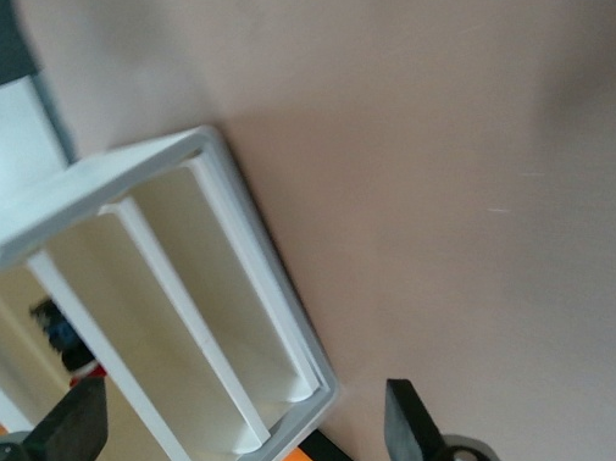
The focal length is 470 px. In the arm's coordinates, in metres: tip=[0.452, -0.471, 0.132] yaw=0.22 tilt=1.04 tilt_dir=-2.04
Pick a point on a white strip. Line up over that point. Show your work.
White strip: at (127, 211)
Where the gripper would land: (459, 212)
Offset right in the image ≈ -0.184 m
Offset up in the image ≈ -0.068 m
Image right, in the arm's axes = (cos(yaw), sin(yaw)) = (cos(0.22), sin(0.22)) = (0.976, 0.218)
Image up, in the arm's axes = (-sin(yaw), cos(yaw)) = (-0.218, 0.976)
Move = offset right · image right + offset up · image up = -0.184 · (0.976, 0.218) + (-0.068) · (-0.218, 0.976) = (-0.165, -0.106) m
Goal = tip + move = (0.452, -0.471) + (-0.165, -0.106) = (0.287, -0.577) m
Distance to move = √((-0.165)² + (-0.106)²) = 0.196 m
Lined up before the move (within 0.02 m)? 0.196 ≥ 0.02, so no
